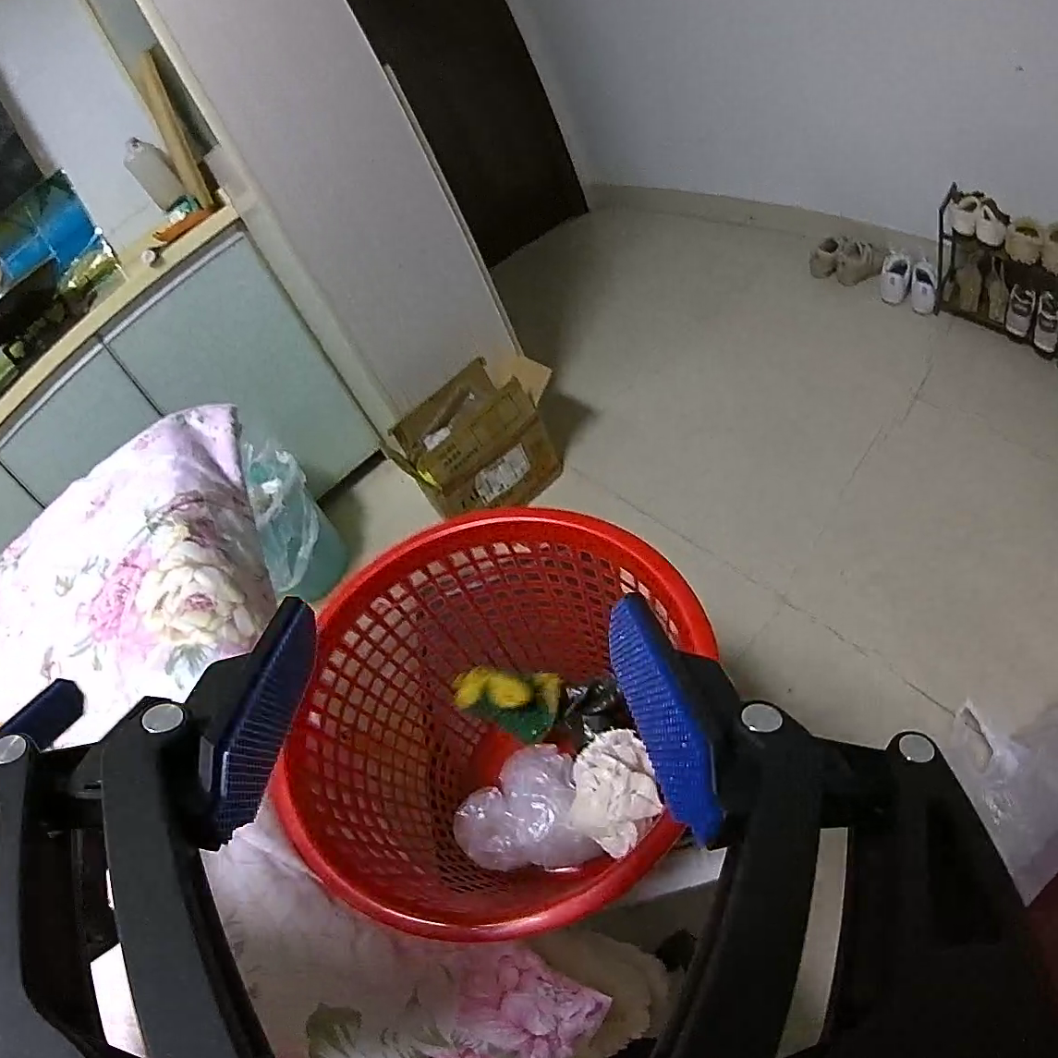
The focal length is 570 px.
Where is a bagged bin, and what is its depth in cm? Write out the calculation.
Location: (301, 542)
Endpoints: (278, 446), (316, 598)
Apparent size = sqrt((316 - 278)**2 + (598 - 446)**2) = 157 px
Actual size ~ 34.1 cm
Distance = focal length * actual size / apparent size = 570 * 34.1 / 157 = 123.8 cm
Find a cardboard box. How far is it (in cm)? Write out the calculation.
Location: (476, 446)
Endpoints: (424, 493), (537, 401)
Apparent size = sqrt((537 - 424)**2 + (493 - 401)**2) = 146 px
Actual size ~ 28.3 cm
Distance = focal length * actual size / apparent size = 570 * 28.3 / 146 = 110.5 cm
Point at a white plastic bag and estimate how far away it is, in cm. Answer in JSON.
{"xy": [506, 825], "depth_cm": 27.5}
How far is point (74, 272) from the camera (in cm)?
127.5
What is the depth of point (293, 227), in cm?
87.1
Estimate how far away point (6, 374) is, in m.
1.079
